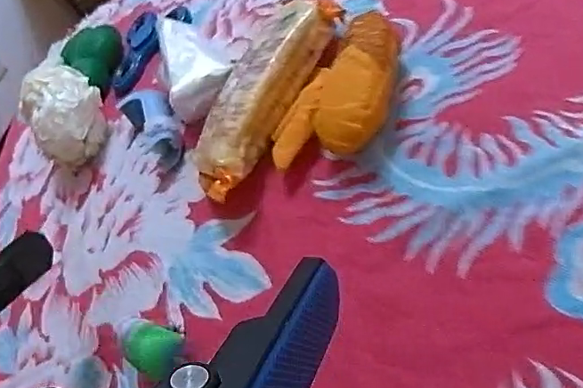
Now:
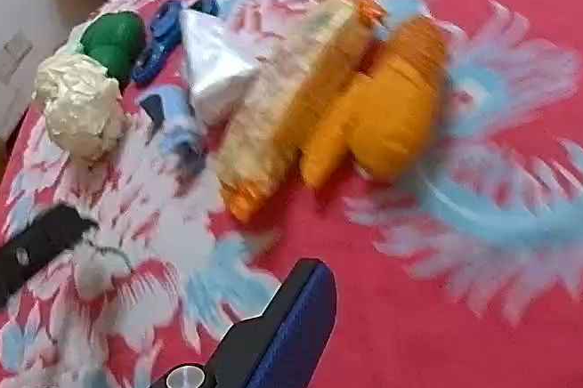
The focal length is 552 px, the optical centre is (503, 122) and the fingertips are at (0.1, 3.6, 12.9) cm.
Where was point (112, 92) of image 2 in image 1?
[94, 100]
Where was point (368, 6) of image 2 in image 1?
[329, 5]
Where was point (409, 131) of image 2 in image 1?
[368, 112]
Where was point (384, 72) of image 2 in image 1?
[345, 63]
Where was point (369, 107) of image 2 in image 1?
[331, 94]
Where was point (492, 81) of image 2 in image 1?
[441, 66]
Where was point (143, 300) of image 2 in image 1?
[130, 289]
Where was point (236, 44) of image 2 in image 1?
[209, 48]
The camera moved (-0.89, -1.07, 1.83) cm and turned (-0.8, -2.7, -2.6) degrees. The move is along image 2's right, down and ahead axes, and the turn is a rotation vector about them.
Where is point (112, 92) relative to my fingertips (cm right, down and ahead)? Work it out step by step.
Match in image 1: (94, 100)
Lens distortion: too large to triangulate
Estimated depth: about 24.9 cm
Right of the camera: about -21.6 cm
Down from the camera: about -1.6 cm
Offset = (right, down, depth) - fingertips = (-21.6, -1.6, 24.9) - (0.1, 3.6, 12.9) = (-21.7, -5.2, 12.0) cm
Would closing now pinch that exact spot? no
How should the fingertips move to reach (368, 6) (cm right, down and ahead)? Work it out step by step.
Match in image 1: (329, 5)
Lens distortion: too large to triangulate
Estimated depth: about 21.2 cm
Right of the camera: about -5.4 cm
Down from the camera: about -4.6 cm
Offset = (right, down, depth) - fingertips = (-5.4, -4.6, 21.2) - (0.1, 3.6, 12.9) = (-5.5, -8.2, 8.3) cm
Would closing now pinch that exact spot? no
